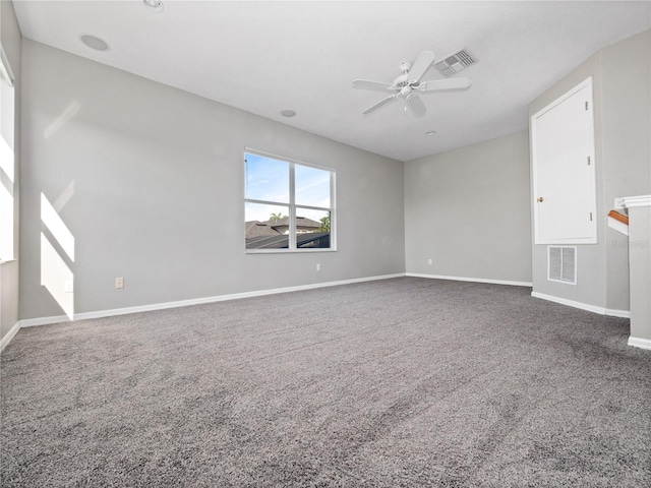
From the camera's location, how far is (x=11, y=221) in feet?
8.20

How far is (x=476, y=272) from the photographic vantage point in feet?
19.5

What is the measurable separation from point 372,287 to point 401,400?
12.4ft

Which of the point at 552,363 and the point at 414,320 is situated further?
the point at 414,320

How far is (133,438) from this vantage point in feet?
3.67

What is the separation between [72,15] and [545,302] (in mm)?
5820

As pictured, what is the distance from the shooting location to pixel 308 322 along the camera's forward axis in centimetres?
283

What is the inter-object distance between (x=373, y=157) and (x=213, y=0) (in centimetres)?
444

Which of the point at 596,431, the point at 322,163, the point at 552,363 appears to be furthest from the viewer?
the point at 322,163

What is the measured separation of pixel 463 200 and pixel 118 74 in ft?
19.7

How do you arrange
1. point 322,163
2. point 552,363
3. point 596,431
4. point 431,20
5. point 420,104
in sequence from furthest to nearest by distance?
point 322,163
point 420,104
point 431,20
point 552,363
point 596,431

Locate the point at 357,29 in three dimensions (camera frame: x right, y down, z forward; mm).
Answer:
(300, -2004, 2762)

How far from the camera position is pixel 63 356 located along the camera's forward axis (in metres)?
2.01

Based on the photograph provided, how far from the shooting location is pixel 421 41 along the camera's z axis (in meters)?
2.90

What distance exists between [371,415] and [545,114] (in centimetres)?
450

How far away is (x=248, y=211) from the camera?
446 cm

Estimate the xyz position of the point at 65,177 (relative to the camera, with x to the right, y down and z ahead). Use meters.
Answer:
(-2.63, -0.67, 2.99)

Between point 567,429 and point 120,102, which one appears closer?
point 567,429

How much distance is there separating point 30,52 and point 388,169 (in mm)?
5767

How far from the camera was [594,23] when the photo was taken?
2.70m

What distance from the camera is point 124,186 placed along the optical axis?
10.9ft

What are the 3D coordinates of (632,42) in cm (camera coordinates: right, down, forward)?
(302, -199, 290)
